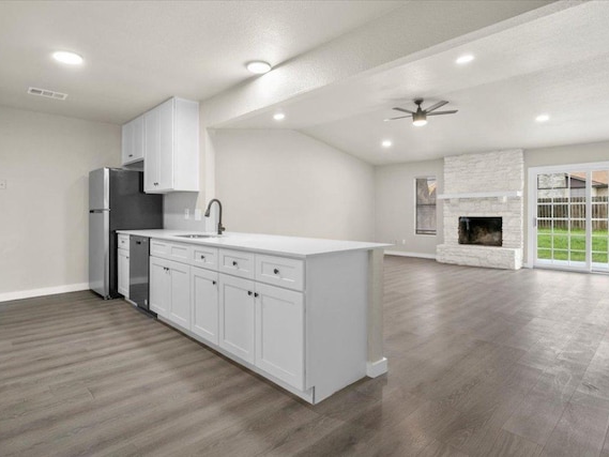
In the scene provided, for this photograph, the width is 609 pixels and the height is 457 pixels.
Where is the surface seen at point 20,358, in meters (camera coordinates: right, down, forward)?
(-2.12, 0.97, 2.61)

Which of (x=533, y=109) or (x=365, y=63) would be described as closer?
(x=365, y=63)

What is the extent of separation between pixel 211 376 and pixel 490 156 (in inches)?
285

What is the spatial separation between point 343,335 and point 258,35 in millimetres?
2165

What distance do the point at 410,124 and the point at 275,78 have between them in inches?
152

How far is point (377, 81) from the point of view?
4.14m

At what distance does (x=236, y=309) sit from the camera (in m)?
2.39

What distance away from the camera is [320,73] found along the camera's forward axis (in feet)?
8.88

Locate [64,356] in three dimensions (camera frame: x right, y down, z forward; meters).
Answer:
(-1.81, 0.97, 2.64)

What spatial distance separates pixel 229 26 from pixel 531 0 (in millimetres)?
1789

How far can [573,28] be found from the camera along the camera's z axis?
2.66 m

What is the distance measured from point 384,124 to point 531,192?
337 cm

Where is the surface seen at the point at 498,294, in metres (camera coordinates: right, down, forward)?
(2.59, 0.89, 4.79)

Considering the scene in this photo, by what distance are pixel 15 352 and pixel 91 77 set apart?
2496 millimetres

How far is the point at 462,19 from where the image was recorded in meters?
1.95

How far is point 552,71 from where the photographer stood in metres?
4.14

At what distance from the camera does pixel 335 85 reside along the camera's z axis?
8.78 feet

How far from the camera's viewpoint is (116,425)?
1800 mm

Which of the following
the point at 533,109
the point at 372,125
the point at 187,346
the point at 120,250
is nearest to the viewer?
the point at 187,346

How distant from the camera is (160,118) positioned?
163 inches

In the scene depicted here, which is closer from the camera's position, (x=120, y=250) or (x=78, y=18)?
(x=78, y=18)

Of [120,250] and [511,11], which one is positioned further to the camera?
[120,250]

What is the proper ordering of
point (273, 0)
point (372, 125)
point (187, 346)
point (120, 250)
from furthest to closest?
1. point (372, 125)
2. point (120, 250)
3. point (187, 346)
4. point (273, 0)
